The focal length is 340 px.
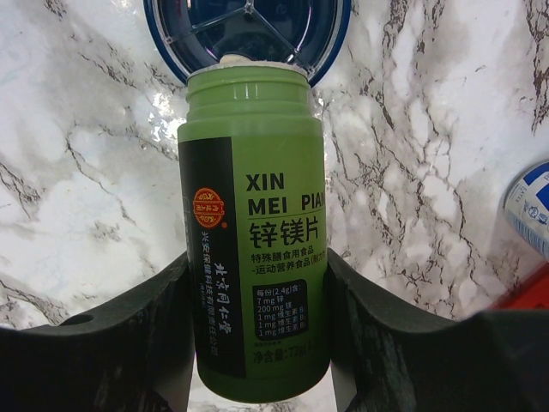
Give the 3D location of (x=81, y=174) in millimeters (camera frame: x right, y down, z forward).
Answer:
(-100, -17, 170)

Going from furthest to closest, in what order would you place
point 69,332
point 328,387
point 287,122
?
point 328,387 → point 287,122 → point 69,332

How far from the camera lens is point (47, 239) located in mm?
191

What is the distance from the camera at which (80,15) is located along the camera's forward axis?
0.436ft

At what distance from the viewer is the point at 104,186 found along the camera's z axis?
0.572 ft

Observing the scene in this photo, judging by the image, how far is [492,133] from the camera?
0.553 feet

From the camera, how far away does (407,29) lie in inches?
5.58

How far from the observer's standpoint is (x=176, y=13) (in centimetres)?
12.8

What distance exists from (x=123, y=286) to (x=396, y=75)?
197 mm

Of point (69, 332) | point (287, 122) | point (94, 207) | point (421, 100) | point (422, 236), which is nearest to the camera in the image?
point (69, 332)

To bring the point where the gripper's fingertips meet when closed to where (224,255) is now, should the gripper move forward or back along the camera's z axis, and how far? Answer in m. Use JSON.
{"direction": "back", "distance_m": 0.051}

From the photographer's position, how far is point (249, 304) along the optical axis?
9.9cm

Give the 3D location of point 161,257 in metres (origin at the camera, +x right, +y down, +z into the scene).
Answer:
(-0.069, 0.030, 0.202)

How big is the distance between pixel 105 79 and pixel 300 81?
0.310ft

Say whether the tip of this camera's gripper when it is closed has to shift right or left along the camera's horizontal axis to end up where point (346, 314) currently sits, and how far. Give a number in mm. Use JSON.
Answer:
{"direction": "right", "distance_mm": 26}

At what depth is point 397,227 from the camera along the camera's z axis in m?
0.198

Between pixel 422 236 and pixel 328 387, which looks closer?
pixel 422 236

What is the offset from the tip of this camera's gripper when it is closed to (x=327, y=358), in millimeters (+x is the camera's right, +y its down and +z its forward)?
(24, 33, -33)

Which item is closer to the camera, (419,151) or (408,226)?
(419,151)

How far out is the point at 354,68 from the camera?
0.489 ft

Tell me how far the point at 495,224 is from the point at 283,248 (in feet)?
0.539

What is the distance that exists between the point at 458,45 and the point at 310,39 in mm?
68

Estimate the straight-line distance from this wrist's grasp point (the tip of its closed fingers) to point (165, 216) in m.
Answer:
0.069

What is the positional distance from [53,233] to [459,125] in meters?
0.225

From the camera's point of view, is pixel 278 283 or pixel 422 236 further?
pixel 422 236

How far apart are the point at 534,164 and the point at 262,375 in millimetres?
179

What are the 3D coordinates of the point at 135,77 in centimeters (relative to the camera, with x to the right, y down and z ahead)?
(-6.2, -5.7, 14.7)
